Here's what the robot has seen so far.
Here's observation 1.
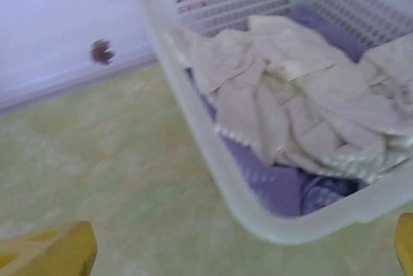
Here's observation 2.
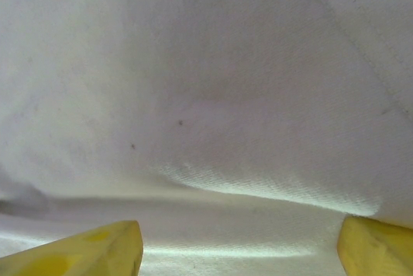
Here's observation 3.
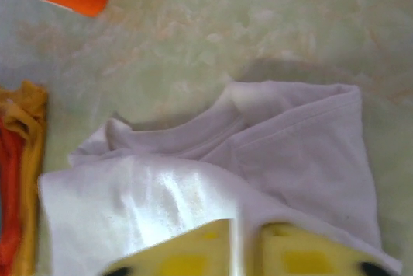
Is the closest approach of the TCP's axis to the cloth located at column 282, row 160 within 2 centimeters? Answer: no
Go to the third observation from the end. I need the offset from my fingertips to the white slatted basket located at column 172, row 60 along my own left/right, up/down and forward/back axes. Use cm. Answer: left: 6.2 centimeters, up: 0.1 centimeters and forward: 20.1 centimeters
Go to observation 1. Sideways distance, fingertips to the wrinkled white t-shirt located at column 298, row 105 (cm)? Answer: right: 6.0 centimeters
